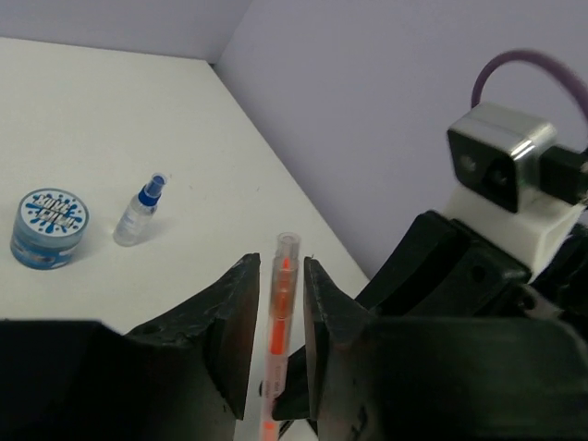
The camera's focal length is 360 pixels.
The surface at (33, 211) lies at roughly 14.3in from the camera.
The surface at (509, 24) lies at a distance from the surface at (33, 211) of about 27.9in.
Comparing the surface at (509, 24) and the surface at (266, 424), the more distant object is the surface at (509, 24).
The surface at (531, 193) lies at a distance from the surface at (62, 176) of about 20.6in.
A string stretched from the surface at (327, 241) to the surface at (266, 424) would measure 23.5in.
